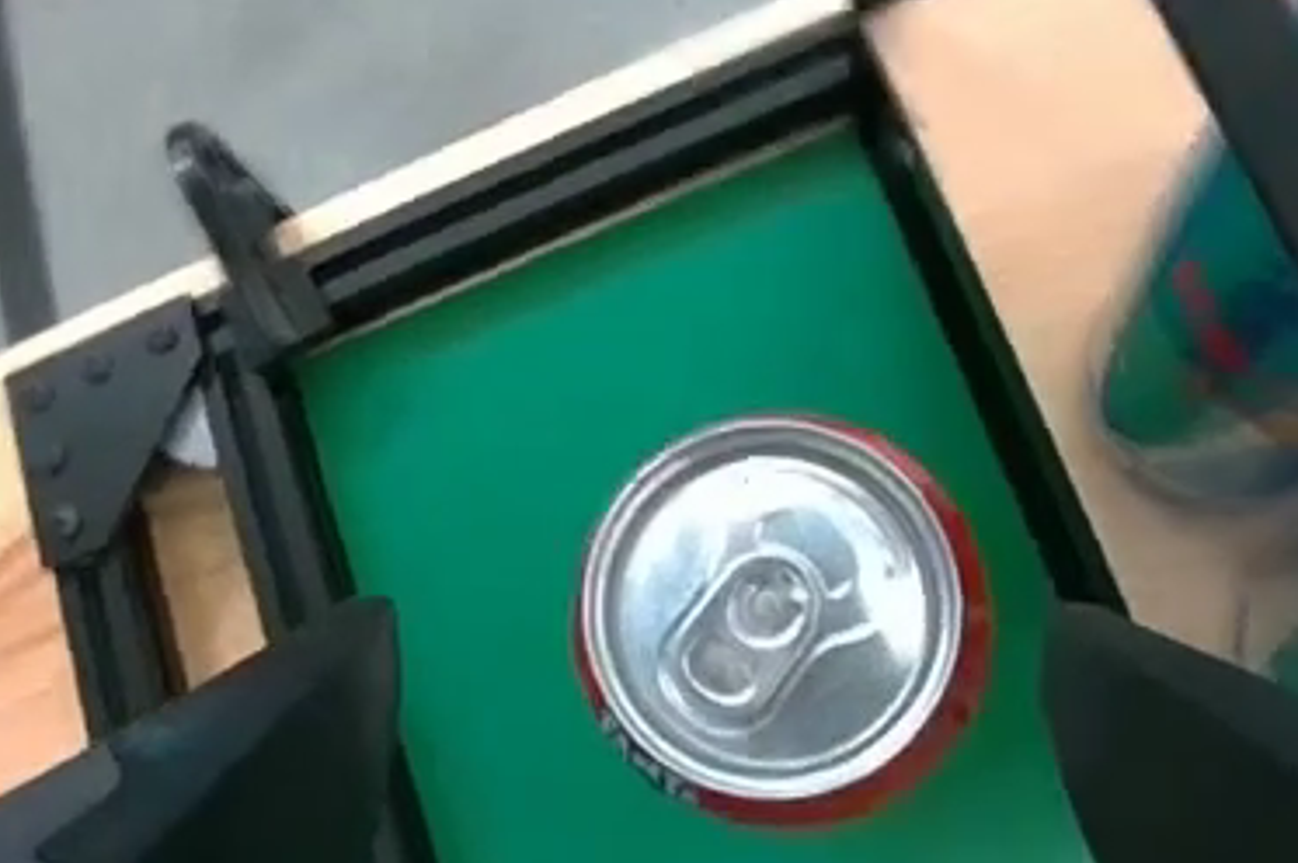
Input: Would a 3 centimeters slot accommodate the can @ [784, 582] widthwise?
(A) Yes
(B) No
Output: B
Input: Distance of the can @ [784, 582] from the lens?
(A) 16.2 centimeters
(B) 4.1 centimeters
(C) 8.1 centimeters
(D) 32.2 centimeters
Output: A
